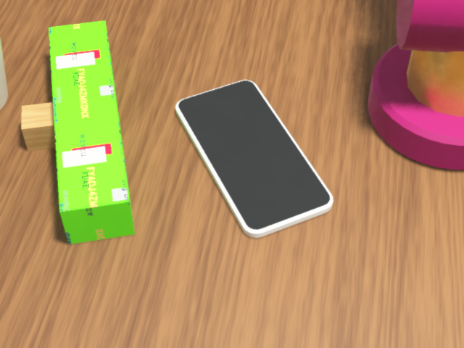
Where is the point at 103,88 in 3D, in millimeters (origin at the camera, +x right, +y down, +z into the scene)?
(-99, -66, 600)

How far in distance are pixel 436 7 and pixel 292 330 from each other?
0.229 m

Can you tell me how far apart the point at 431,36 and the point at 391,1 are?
22.2 cm

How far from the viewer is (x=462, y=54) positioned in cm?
54.4

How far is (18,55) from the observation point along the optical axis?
0.684 metres

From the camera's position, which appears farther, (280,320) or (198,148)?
(198,148)

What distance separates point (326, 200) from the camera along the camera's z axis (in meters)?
0.569

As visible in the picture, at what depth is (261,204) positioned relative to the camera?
0.567 metres

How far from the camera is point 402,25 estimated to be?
0.547 metres

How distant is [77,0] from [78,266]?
29.9 cm

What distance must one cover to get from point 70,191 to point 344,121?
230 mm

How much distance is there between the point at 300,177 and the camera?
1.914ft

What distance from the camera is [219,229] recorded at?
0.563 meters

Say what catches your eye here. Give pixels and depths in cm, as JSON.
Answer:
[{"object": "cube", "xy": [38, 126], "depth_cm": 59.4}]

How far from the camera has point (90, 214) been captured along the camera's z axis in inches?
20.96

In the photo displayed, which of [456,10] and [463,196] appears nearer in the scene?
[456,10]

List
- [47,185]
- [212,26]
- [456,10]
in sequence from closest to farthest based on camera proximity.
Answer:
[456,10] → [47,185] → [212,26]

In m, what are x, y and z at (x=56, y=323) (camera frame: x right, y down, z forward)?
(-0.116, 0.098, 0.514)
